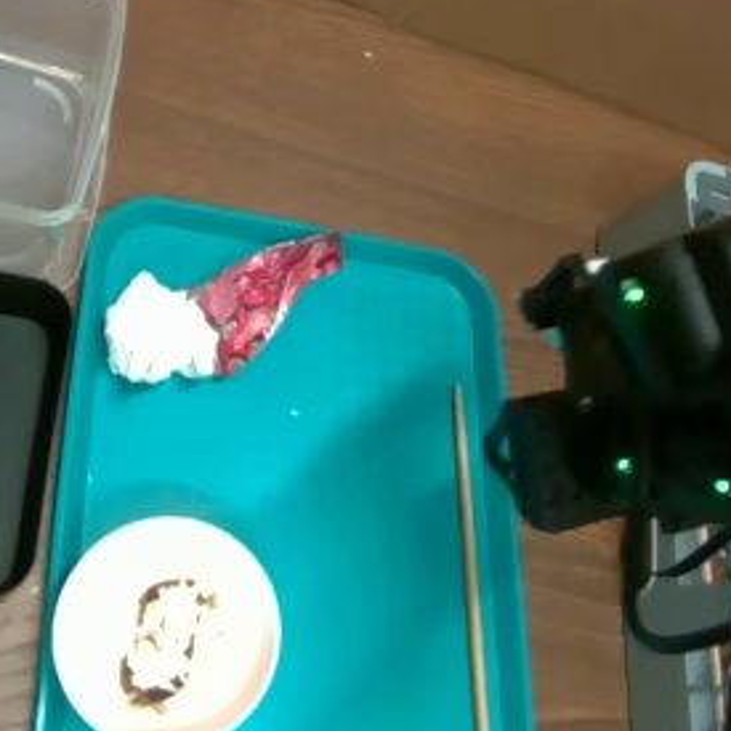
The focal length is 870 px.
To reach the white bowl at (163, 548) from the image centre, should the gripper move away from or towards the image's left edge?
Towards.
If the photo were mistakenly rotated 180 degrees and then flipped left-to-right, which side of centre would the white bowl at (163, 548) be on, right or left?
Left.
